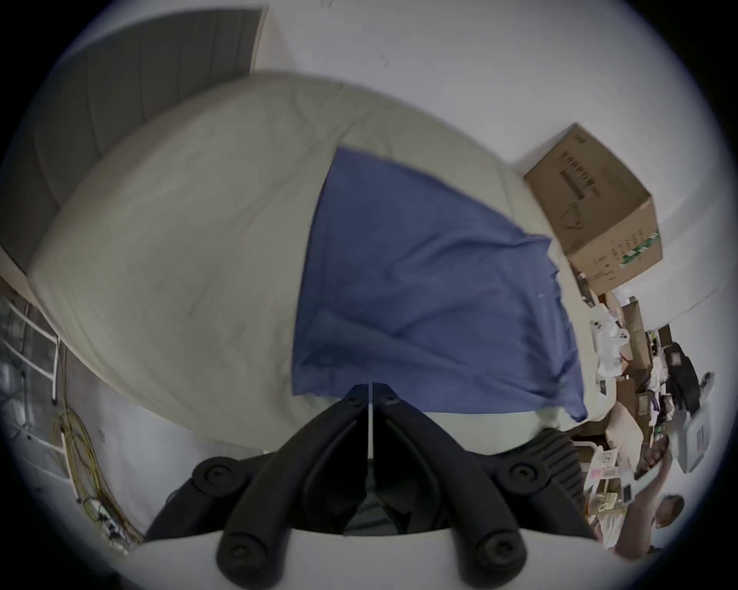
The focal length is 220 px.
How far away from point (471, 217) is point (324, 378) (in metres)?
0.355

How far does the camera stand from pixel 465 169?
45.4cm

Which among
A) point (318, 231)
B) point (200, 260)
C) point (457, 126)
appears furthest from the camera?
point (457, 126)

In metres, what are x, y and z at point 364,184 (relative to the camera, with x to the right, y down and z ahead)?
(-0.007, -0.158, 0.285)

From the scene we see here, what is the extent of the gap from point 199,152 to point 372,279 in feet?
1.042

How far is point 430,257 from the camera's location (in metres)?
0.274

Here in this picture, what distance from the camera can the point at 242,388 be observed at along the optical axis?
15.3 cm

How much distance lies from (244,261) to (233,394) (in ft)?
0.407

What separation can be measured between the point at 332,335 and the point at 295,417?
3.20 inches

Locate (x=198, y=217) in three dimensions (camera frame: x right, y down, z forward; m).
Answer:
(-0.190, -0.087, 0.184)

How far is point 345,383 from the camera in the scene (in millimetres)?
184

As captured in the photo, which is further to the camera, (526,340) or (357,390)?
(526,340)

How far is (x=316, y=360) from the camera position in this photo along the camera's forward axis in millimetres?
185

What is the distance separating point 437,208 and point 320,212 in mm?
193

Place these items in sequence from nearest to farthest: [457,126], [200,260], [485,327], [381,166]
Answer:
[200,260], [485,327], [381,166], [457,126]

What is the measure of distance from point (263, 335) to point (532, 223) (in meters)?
0.734

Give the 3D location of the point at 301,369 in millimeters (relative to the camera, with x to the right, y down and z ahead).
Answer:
(-59, 64, 177)

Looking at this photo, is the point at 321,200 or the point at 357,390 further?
the point at 321,200

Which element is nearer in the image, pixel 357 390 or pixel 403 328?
pixel 357 390

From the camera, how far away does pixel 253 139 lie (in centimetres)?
25.1

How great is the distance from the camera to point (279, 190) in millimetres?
234

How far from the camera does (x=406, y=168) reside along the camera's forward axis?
1.124ft

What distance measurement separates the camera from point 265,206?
8.62 inches
